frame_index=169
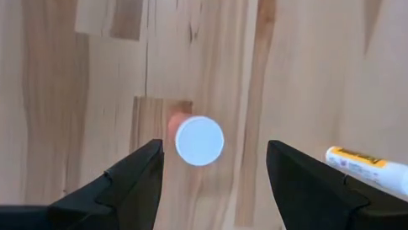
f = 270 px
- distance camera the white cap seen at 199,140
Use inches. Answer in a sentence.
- The camera is separated from the white cap seen at 199,140 by 7 inches.
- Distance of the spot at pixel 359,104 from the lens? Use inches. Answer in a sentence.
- Seen from the camera, the spot at pixel 359,104 lies at a depth of 10 inches.
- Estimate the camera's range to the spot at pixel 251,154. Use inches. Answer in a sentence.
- The camera is separated from the spot at pixel 251,154 by 9 inches.
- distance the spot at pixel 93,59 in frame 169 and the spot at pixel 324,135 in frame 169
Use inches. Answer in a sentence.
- The distance from the spot at pixel 93,59 in frame 169 to the spot at pixel 324,135 in frame 169 is 8 inches.
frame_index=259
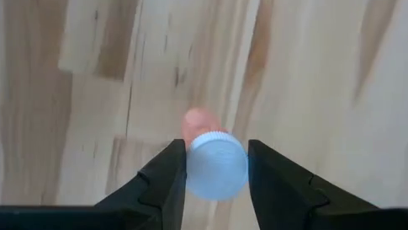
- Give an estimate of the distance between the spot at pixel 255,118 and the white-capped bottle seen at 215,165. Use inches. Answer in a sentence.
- The segment joining the spot at pixel 255,118 and the white-capped bottle seen at 215,165 has a length of 4 inches.
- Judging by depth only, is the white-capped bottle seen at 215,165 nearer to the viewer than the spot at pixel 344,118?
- yes
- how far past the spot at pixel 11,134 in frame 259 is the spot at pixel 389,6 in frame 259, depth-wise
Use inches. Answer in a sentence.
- The distance from the camera to the spot at pixel 389,6 in frame 259 exceeds that to the spot at pixel 11,134 in frame 259 by 2 inches.
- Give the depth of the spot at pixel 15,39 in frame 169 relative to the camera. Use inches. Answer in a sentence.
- The distance between the camera and the spot at pixel 15,39 in frame 169 comes out to 7 inches.
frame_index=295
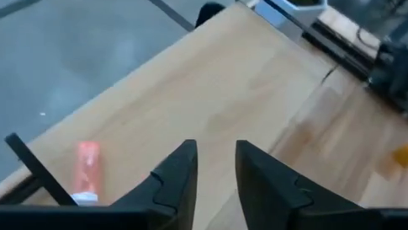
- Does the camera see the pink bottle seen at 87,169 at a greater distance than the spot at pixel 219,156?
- no
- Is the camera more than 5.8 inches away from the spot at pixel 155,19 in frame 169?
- yes
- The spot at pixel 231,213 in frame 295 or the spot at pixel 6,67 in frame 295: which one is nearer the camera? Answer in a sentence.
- Checking the spot at pixel 231,213 in frame 295 against the spot at pixel 6,67 in frame 295, the one with less depth is the spot at pixel 231,213 in frame 295.
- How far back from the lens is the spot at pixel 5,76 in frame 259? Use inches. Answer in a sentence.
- From the lens, the spot at pixel 5,76 in frame 259 is about 7 inches away.
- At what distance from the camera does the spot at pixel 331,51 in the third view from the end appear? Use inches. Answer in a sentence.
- The camera depth at the spot at pixel 331,51 in the third view from the end is 9 inches.
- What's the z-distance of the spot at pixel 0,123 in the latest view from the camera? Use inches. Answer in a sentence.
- Seen from the camera, the spot at pixel 0,123 in the latest view lies at a depth of 50 inches.
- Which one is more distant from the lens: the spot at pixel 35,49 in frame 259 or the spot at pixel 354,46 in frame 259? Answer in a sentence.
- Looking at the spot at pixel 35,49 in frame 259 and the spot at pixel 354,46 in frame 259, the one further back is the spot at pixel 354,46 in frame 259.
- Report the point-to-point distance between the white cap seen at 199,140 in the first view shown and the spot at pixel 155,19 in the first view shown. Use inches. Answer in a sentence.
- A straight line from the white cap seen at 199,140 in the first view shown to the spot at pixel 155,19 in the first view shown would be 4 inches long.
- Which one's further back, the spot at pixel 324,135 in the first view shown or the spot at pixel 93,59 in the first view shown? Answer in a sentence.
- Given the spot at pixel 324,135 in the first view shown and the spot at pixel 93,59 in the first view shown, the farther one from the lens is the spot at pixel 324,135 in the first view shown.
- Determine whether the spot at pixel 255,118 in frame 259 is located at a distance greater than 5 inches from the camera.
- yes
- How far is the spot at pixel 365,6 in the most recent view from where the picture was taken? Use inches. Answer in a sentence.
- The distance between the lens and the spot at pixel 365,6 in the most recent view is 86 inches.
